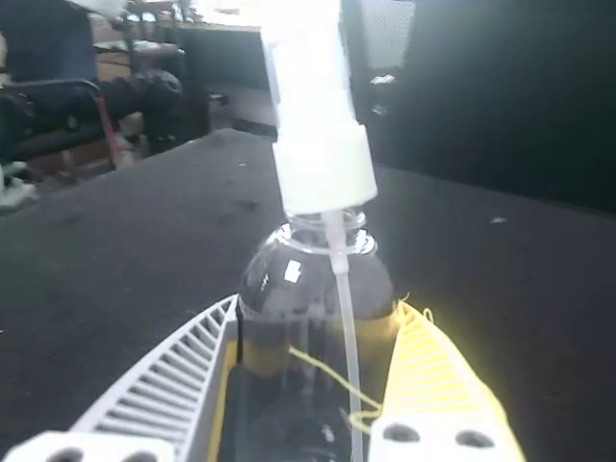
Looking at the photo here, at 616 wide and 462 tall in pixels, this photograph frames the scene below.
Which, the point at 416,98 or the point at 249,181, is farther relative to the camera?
the point at 416,98

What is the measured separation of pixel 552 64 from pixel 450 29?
0.118m

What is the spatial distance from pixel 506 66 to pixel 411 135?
5.92 inches

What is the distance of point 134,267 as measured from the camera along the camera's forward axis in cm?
30.6

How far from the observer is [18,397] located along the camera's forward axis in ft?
0.702

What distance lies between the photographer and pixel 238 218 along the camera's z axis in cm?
36.7

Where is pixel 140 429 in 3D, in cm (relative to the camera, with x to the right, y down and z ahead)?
(-2.8, 3.6, 7.8)

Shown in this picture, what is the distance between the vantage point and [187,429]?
8.0cm

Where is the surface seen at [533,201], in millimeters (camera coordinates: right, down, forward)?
(208, -21, 386)

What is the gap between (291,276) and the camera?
0.338 ft

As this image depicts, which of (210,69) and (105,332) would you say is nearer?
(105,332)

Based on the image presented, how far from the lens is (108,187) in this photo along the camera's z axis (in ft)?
1.380

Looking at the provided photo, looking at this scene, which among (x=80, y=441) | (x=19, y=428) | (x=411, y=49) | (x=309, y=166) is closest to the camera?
(x=80, y=441)

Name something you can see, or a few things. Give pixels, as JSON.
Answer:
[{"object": "clear bottle", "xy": [312, 299]}]

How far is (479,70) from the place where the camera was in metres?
0.524

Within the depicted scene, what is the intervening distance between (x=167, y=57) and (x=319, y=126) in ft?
7.280

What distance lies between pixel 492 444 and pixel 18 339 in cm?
25.9

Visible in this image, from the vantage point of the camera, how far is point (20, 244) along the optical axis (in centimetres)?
33.3
